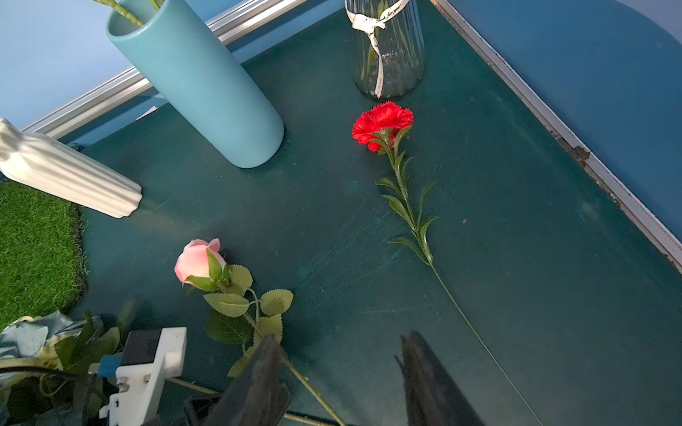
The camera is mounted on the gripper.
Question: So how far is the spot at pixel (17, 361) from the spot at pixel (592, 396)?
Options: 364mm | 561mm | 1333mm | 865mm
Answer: 561mm

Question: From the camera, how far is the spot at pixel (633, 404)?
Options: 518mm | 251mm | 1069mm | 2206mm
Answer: 251mm

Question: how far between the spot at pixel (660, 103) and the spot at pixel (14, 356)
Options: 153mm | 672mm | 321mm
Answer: 672mm

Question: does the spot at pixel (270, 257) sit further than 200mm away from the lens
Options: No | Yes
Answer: Yes

